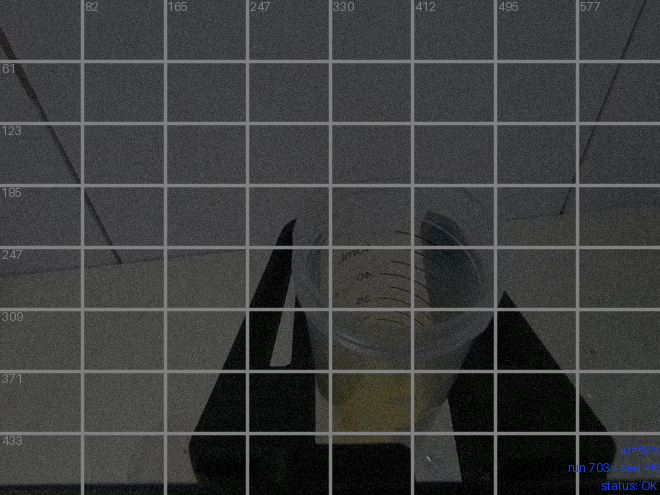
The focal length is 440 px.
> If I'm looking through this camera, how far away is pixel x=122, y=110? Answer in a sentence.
In camera coordinates, pixel x=122, y=110 has a depth of 294 mm.
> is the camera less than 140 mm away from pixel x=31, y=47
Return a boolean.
False
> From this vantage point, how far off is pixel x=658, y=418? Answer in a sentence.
The distance between the lens and pixel x=658, y=418 is 270 mm.
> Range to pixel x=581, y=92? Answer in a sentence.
The camera is separated from pixel x=581, y=92 by 322 mm.
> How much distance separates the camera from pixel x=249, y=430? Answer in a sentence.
From where the picture was taken, pixel x=249, y=430 is about 68 mm away.
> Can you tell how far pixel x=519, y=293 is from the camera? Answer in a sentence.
From the viewpoint of this photo, pixel x=519, y=293 is 345 mm away.
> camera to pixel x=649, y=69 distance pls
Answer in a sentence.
The camera sees pixel x=649, y=69 at a depth of 314 mm.
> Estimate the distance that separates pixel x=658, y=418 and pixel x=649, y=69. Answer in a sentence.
Between pixel x=658, y=418 and pixel x=649, y=69, the distance is 240 mm.
